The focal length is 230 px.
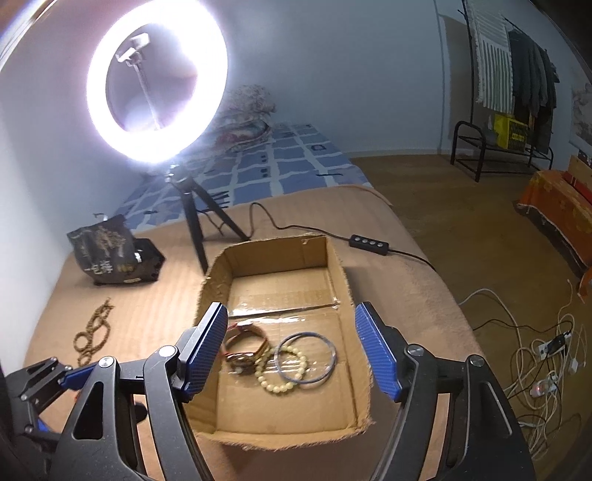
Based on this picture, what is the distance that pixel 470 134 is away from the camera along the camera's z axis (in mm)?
1272

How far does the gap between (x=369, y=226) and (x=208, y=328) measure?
39.3 centimetres

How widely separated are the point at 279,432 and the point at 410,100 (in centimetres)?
193.7

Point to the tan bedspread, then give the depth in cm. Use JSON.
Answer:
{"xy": [155, 307], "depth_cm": 33.8}

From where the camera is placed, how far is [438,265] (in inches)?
28.39

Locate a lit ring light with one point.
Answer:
[157, 80]

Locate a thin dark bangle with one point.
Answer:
(309, 357)

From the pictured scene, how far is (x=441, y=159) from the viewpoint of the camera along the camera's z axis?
1.466 m

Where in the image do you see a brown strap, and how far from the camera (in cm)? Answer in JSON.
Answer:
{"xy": [246, 346], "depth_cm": 26.5}

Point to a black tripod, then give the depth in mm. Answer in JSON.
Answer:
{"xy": [196, 229], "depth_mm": 354}

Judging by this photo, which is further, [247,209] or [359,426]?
[247,209]

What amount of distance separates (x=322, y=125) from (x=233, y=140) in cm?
73.7

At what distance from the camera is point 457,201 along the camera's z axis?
1009 mm

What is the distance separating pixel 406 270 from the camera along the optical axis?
32.7cm

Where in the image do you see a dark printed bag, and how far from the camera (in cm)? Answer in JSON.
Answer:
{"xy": [115, 255], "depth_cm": 35.6}

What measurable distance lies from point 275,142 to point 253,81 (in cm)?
57.2

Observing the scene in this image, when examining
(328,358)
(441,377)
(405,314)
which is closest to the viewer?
(441,377)

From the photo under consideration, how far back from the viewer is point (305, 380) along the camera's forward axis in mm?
220

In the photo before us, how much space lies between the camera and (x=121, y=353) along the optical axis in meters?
0.266

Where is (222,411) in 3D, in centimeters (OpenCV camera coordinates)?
(-7.8, 18.7, 19.8)

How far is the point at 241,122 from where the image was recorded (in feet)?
3.040

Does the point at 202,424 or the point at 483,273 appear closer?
the point at 202,424

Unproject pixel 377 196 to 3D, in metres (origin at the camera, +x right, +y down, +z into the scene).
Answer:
(0.209, -0.119, 0.512)
